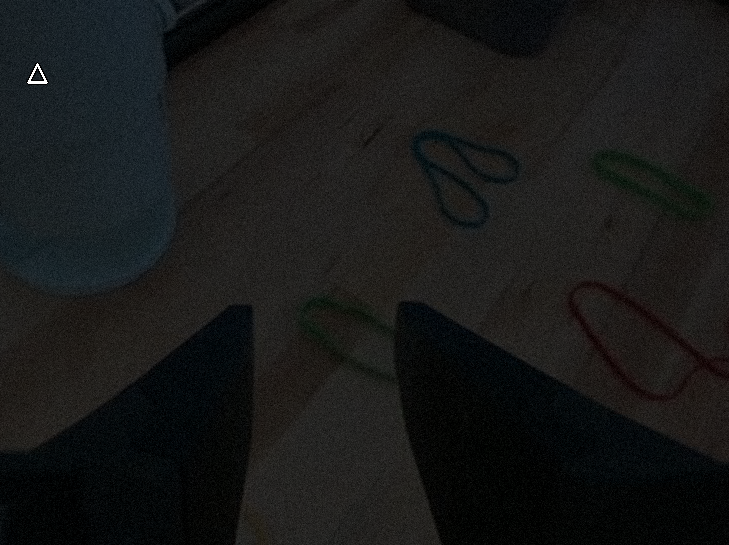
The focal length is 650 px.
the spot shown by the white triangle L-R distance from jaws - left: 0.099 meters
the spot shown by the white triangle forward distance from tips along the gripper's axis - 0.151 meters
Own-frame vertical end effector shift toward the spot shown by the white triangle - up
